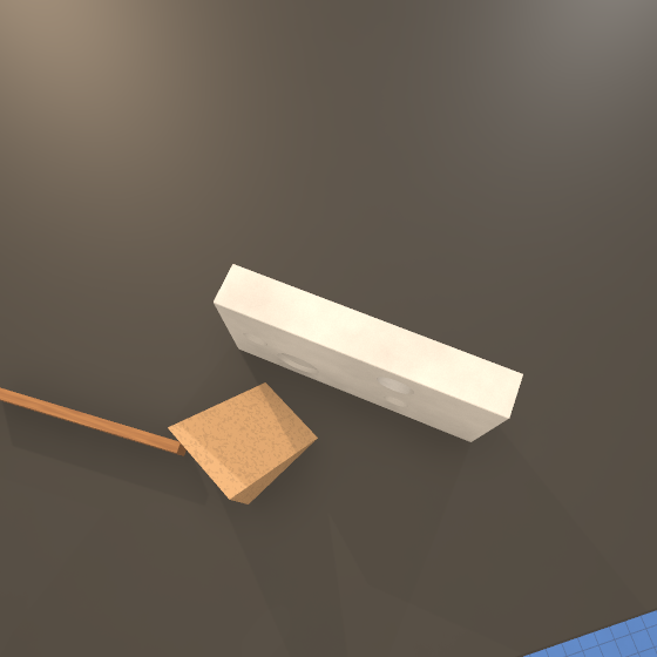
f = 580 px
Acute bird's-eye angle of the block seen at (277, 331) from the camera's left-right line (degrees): 22°
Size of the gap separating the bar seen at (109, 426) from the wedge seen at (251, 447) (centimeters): 0.7 cm
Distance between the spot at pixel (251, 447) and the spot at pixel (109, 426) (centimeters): 11.5 cm
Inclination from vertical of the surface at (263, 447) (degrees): 41°
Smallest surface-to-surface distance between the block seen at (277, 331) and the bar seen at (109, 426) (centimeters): 8.6 cm
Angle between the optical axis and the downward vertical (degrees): 19°
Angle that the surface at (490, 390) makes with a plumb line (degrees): 90°
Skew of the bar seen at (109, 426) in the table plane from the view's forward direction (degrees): 72°
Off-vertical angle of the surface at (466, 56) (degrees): 90°
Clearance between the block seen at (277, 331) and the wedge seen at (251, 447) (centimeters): 1.7 cm
